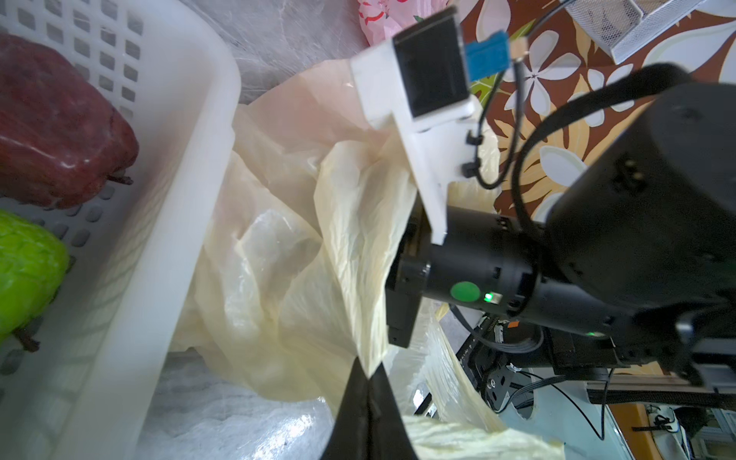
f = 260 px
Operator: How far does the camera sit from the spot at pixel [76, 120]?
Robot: 123 millimeters.
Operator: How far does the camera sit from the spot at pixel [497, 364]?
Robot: 370 millimeters.
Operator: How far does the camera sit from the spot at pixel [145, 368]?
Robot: 84 millimeters.
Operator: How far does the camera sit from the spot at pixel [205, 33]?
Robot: 141 millimeters.
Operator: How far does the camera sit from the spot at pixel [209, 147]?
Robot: 121 millimeters.
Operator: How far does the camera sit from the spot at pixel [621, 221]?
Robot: 83 millimeters.
